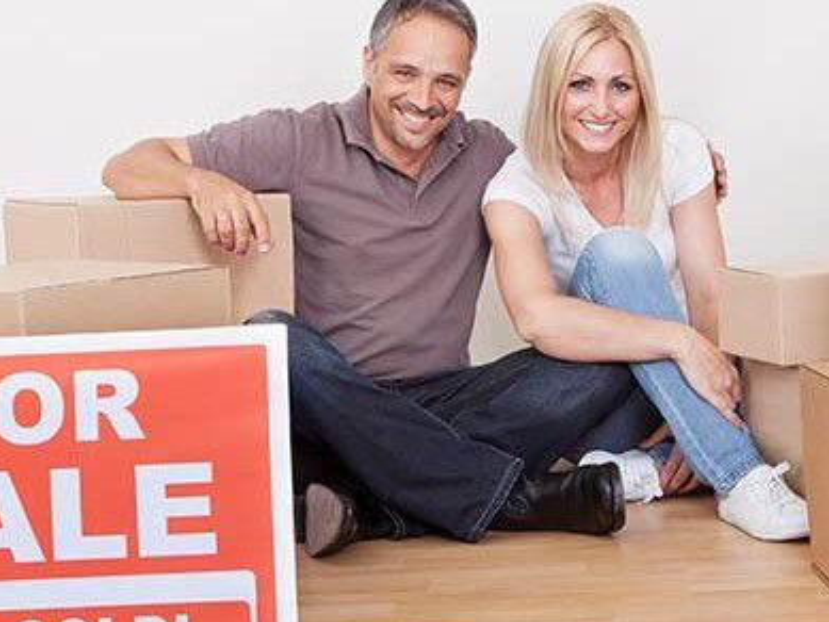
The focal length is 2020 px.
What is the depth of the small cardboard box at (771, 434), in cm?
250.0
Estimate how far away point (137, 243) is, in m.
2.471
